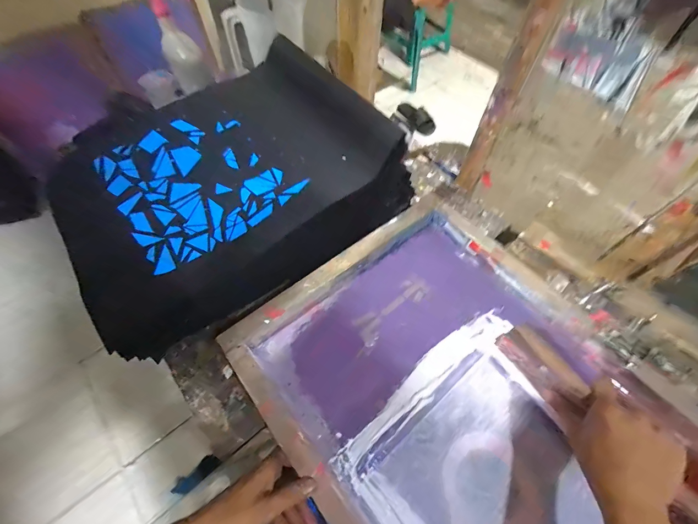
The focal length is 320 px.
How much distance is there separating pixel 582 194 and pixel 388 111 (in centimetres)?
131.3

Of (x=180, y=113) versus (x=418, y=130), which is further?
(x=418, y=130)

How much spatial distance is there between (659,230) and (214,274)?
2.272 ft

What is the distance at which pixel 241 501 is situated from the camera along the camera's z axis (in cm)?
34.6

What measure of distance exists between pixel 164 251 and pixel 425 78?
1.88 meters

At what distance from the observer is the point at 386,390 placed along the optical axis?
476 mm

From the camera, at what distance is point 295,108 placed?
0.55 metres

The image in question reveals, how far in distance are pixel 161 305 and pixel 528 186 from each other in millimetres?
683

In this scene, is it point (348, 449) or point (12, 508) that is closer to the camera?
point (348, 449)

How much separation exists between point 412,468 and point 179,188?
52.3 cm

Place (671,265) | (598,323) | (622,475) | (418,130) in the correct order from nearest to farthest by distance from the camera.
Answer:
(622,475) → (598,323) → (671,265) → (418,130)

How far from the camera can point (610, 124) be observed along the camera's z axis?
480mm

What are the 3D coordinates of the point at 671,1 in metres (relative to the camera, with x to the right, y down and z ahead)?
(0.372, -0.300, 0.372)

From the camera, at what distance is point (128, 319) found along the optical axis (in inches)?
17.23

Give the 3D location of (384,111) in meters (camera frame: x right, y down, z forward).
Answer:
(0.187, -0.792, 1.693)

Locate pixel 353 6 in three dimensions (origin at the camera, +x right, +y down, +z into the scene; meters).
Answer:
(0.010, -0.591, 0.744)

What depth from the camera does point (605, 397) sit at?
1.167ft

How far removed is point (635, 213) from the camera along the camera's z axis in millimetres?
520

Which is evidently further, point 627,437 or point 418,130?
point 418,130

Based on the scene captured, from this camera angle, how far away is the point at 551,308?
51.9 centimetres

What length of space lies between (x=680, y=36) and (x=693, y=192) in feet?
0.67

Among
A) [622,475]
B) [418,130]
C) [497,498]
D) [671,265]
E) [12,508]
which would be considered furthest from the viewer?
[418,130]

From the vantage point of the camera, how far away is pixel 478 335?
521 mm
